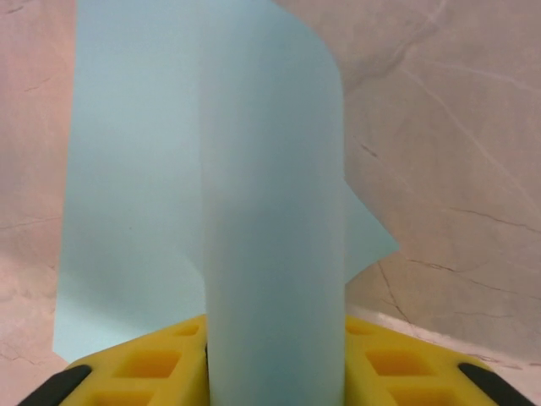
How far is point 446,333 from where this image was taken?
94 mm

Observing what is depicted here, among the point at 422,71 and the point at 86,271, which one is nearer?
the point at 422,71

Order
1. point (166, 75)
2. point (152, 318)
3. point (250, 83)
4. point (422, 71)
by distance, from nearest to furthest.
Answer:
1. point (250, 83)
2. point (422, 71)
3. point (166, 75)
4. point (152, 318)

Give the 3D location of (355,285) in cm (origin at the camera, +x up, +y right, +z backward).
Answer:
(-2.5, 2.7, -10.0)

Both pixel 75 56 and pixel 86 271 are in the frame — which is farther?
pixel 86 271

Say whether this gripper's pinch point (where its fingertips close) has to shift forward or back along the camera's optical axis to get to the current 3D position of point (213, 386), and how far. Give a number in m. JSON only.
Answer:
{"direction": "back", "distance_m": 0.030}

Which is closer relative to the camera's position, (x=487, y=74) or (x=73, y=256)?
(x=487, y=74)

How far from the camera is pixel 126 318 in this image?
146mm

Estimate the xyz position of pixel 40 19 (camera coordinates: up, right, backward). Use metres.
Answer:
(0.066, -0.080, -0.117)

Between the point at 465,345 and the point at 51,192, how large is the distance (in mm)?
162

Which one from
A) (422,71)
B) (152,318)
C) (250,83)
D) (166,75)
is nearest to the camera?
(250,83)

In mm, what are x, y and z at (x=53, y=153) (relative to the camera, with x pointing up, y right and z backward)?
(21, -87, -134)

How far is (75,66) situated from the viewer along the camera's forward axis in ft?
0.385

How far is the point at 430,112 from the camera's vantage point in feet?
0.263

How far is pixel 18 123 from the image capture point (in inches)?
5.39

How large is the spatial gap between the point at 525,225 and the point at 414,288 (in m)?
0.031

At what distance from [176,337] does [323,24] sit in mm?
84

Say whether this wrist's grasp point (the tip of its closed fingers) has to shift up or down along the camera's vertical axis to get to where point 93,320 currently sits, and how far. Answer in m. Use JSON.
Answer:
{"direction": "down", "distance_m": 0.020}

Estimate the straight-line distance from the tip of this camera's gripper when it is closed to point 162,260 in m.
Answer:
0.056

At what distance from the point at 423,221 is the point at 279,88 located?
5.7 centimetres

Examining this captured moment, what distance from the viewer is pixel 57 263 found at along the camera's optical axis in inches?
6.03

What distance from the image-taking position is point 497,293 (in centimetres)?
8.6

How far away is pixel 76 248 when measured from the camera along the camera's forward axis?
145 mm

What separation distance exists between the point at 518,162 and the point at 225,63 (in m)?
0.070

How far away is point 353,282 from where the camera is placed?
0.329ft

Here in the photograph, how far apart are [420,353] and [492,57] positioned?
0.066m

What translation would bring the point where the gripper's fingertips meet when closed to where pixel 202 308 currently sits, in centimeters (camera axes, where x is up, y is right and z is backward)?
(-0.5, -2.6, -3.4)
